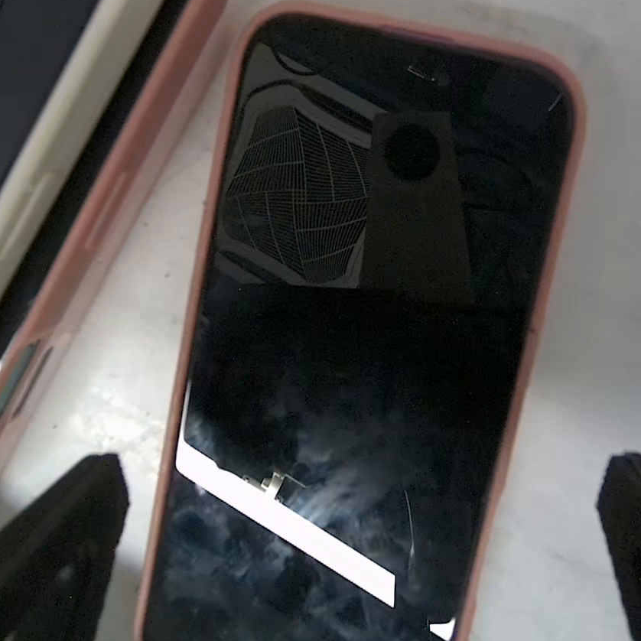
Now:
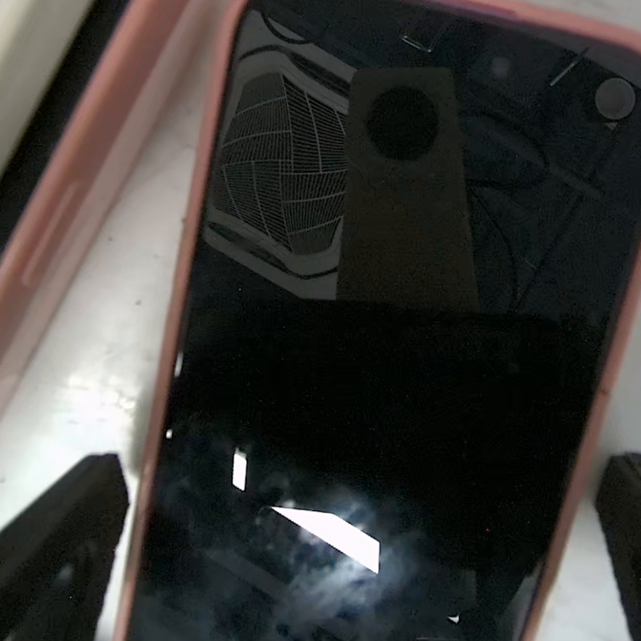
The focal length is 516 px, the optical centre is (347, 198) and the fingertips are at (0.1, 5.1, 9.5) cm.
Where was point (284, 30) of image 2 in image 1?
[292, 64]
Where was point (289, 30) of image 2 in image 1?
[297, 63]
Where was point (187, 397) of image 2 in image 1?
[205, 358]
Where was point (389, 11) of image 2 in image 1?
[360, 41]
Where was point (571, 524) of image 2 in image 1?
[518, 447]
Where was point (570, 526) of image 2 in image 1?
[517, 449]
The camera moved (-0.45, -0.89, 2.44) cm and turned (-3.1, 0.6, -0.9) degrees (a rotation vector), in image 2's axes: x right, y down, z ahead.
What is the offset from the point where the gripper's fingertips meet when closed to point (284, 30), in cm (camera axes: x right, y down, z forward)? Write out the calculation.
Match in image 1: (292, 64)
Lens distortion: small
With the camera's turn undone = (292, 64) rotated by (3.1, -0.6, 0.9) degrees = (288, 33)
Parallax in x = 288 − 284 = 4 px, too small to triangulate
Depth ≈ 8.4 cm
Right of the camera ≈ -1.0 cm
Down from the camera ≈ -2.5 cm
Offset = (right, down, depth) − fingertips = (-1.0, -2.5, 8.4) − (0.1, 5.1, 9.5) = (-1.1, -7.6, -1.1) cm
Between the fingers? no
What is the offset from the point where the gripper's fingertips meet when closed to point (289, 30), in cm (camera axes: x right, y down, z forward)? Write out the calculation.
Match in image 1: (297, 63)
Lens distortion: small
With the camera's turn undone = (297, 63) rotated by (3.1, -0.6, 0.9) degrees = (293, 32)
Parallax in x = 293 − 289 = 4 px, too small to triangulate
Depth ≈ 8.3 cm
Right of the camera ≈ -0.9 cm
Down from the camera ≈ -2.5 cm
Offset = (right, down, depth) − fingertips = (-0.9, -2.5, 8.3) − (0.1, 5.1, 9.5) = (-1.0, -7.6, -1.2) cm
Between the fingers? no
